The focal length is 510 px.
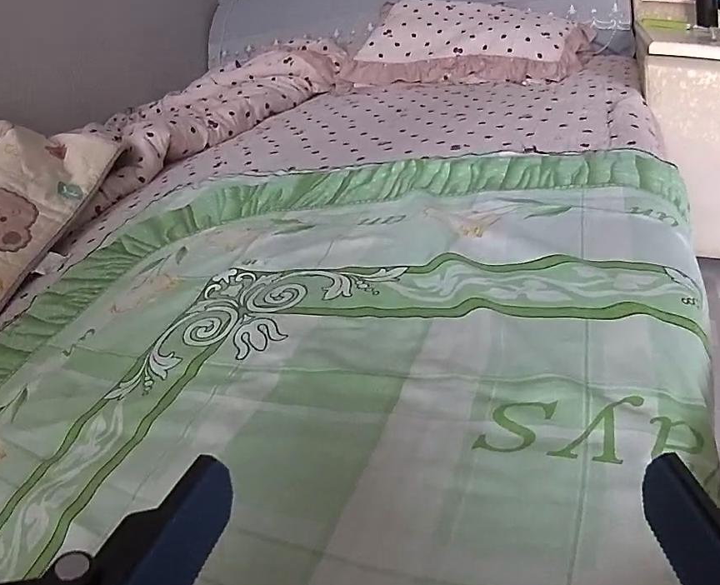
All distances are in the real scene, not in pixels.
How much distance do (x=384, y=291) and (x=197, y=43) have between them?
2.430 metres

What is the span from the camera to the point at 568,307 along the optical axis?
1.392 feet

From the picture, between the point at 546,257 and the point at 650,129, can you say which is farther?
the point at 650,129

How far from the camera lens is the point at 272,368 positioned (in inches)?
18.71

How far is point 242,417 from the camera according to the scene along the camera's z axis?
0.426 metres

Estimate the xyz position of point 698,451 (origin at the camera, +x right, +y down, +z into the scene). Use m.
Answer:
(0.230, 0.110, 0.284)

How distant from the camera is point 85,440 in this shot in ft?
1.451

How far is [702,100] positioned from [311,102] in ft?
4.195

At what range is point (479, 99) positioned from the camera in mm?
1347

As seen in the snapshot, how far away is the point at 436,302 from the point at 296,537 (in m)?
0.269

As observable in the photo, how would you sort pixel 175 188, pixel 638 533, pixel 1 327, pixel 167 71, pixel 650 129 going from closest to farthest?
pixel 638 533 < pixel 1 327 < pixel 650 129 < pixel 175 188 < pixel 167 71

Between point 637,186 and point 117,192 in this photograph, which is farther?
point 117,192

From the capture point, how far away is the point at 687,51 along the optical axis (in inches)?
36.61

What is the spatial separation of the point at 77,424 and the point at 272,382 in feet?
0.735

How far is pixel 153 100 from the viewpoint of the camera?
2.202 m

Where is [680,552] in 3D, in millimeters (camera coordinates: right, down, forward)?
(61, 51, 76)

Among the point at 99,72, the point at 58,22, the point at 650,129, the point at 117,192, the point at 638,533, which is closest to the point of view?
the point at 638,533

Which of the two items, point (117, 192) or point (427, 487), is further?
point (117, 192)

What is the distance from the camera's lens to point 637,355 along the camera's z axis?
35.5 centimetres

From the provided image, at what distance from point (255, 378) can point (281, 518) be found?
169 mm

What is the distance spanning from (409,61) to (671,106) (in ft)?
2.978

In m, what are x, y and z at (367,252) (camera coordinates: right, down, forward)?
(0.008, -0.050, 0.632)

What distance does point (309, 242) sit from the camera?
0.692 m
